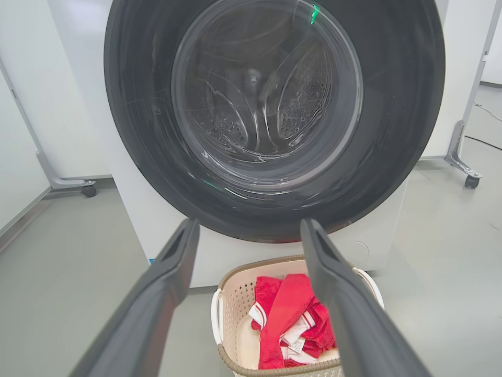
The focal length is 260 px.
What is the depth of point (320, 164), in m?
0.468
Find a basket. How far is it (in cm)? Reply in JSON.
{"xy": [232, 300], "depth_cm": 52.3}
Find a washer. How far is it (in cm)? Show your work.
Location: (263, 100)
Endpoints: (102, 143), (426, 143)
Size in pixels = 426 − 102 = 324 px
Actual size ≈ 51.8 cm
Distance from the camera = focal length × actual size ÷ size in pixels = 260 × 51.8 ÷ 324 = 41.6 cm
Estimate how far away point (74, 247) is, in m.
0.829
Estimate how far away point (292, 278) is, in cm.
51.3
